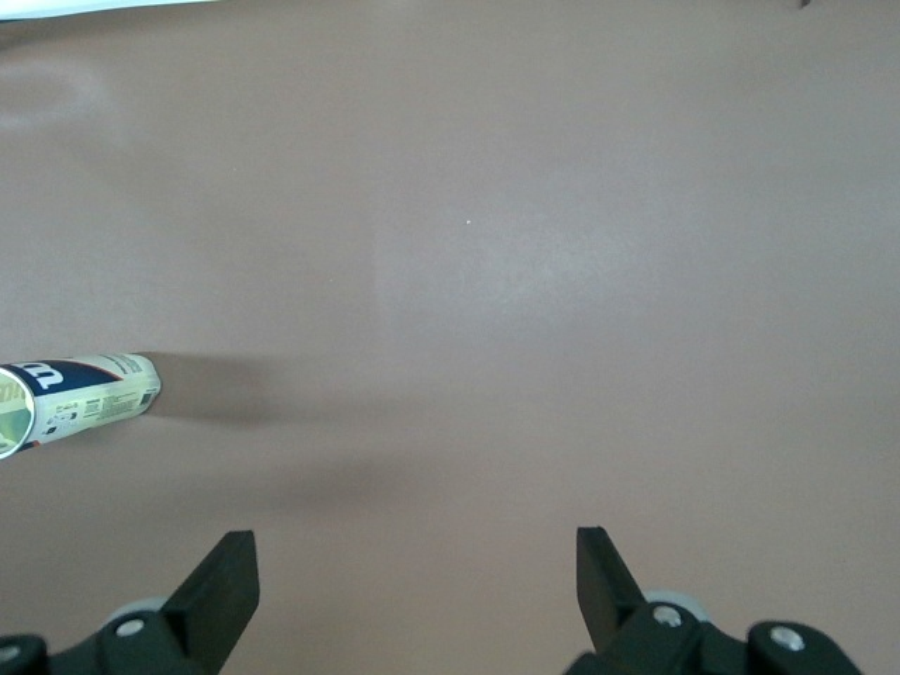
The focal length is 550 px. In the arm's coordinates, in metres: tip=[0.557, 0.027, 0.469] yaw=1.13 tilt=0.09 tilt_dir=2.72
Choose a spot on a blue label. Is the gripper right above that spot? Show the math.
Blue label: at (48, 378)
Where the gripper would land: (441, 381)
Offset right in the picture ≈ -0.330 m
Offset up in the picture ≈ 0.025 m
Picture right, in the arm's axes = (cos(yaw), sin(yaw)) = (cos(1.13), sin(1.13)) = (0.427, 0.904)
Picture up, in the arm's axes = (-sin(yaw), cos(yaw)) = (-0.904, 0.427)
Move = offset right · picture right + offset up · picture up = -0.330 · (0.427, 0.904) + 0.025 · (-0.904, 0.427) = (-0.164, -0.288) m
New position = tip + move = (0.557, 0.027) + (-0.164, -0.288) = (0.393, -0.261) m
Length of the move = √((-0.164)² + (-0.288)²) = 0.331 m
Lined up (within 0.02 m)? 0.331 ≥ 0.02, so no
